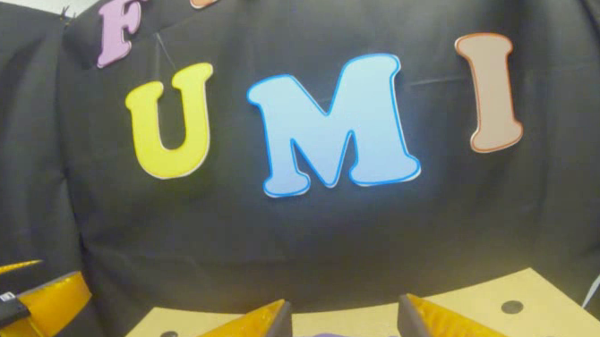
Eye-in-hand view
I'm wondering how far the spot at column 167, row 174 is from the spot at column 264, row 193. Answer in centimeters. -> approx 26.7 cm
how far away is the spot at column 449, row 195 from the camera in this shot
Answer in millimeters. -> Maybe 584 mm.
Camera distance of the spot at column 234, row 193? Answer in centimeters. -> I'd say 66.9 cm.
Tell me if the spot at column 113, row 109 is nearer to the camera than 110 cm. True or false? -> True.
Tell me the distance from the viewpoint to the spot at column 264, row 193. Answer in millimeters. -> It's 653 mm away.
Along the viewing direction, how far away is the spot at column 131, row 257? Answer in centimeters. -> The depth is 78.2 cm.
